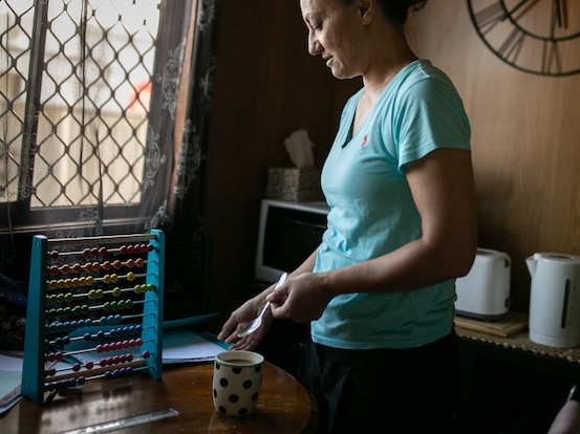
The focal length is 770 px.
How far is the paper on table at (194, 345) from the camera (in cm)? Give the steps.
Endpoints: (162, 353), (226, 349)
Physical span ≈ 12.6 cm
Span in pixels = √((226 − 162)² + (353 − 349)²) = 64 px
Distance from the camera = focal length × physical span ÷ span in pixels = 770 × 12.6 ÷ 64 = 151.6 cm
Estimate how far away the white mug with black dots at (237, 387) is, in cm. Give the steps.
Endpoints: (237, 350), (237, 416)
Physical span ≈ 10.2 cm
Span in pixels = 416 − 350 = 66 px
Distance from the camera = focal length × physical span ÷ span in pixels = 770 × 10.2 ÷ 66 = 119.0 cm
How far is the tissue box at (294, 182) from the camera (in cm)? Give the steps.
Endpoints: (266, 184), (320, 185)
Physical span ≈ 20.5 cm
Span in pixels = √((320 − 266)² + (185 − 184)²) = 54 px
Distance from the camera = focal length × physical span ÷ span in pixels = 770 × 20.5 ÷ 54 = 292.3 cm
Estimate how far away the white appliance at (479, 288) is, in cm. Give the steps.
Endpoints: (483, 248), (483, 320)
Physical span ≈ 23.5 cm
Span in pixels = 320 − 248 = 72 px
Distance from the camera = focal length × physical span ÷ span in pixels = 770 × 23.5 ÷ 72 = 251.3 cm
